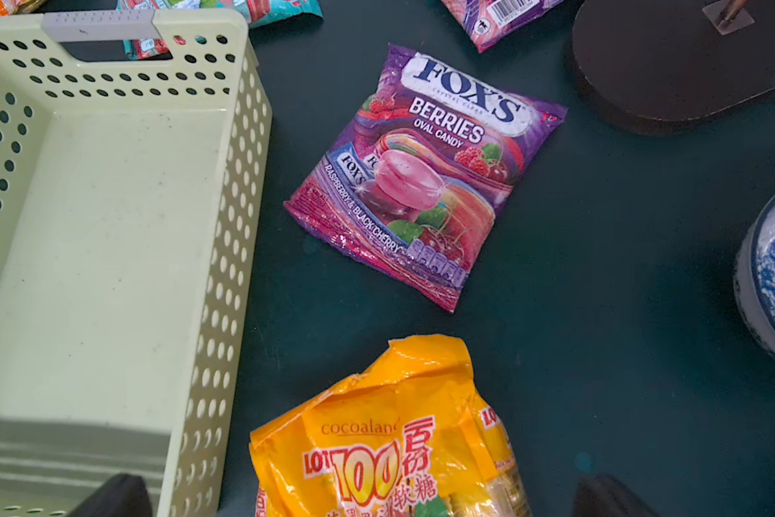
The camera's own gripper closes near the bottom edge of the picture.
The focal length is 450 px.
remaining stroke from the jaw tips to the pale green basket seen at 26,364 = 7.0 in
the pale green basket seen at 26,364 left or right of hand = Left
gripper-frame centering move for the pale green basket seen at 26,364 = Left by 9.0 in and down by 4.6 in
